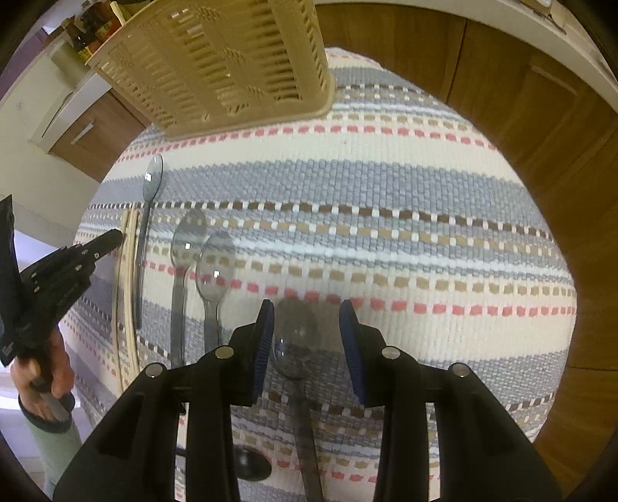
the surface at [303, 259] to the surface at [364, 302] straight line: 4.6 cm.
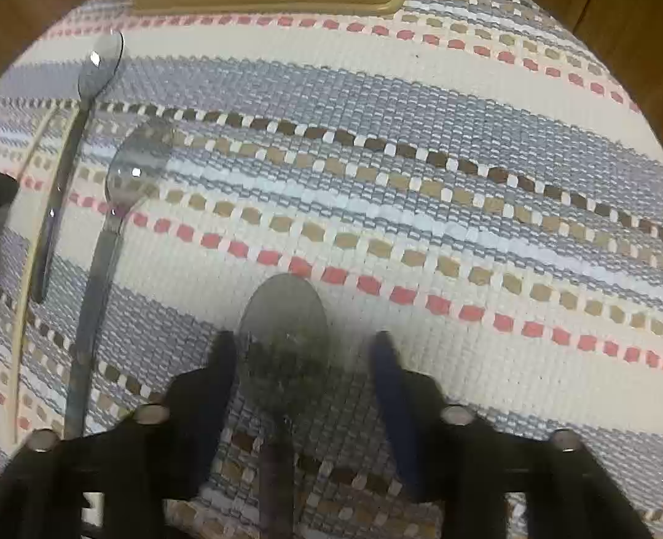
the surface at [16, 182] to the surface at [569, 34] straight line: 34.4 cm.
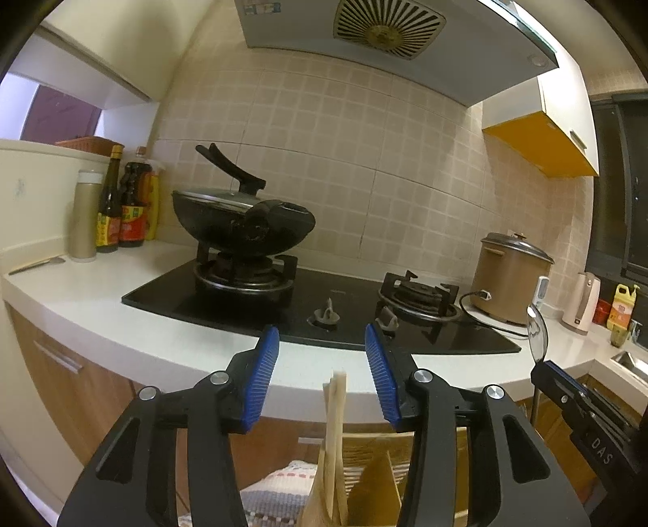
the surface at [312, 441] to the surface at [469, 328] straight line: 39.7 cm.
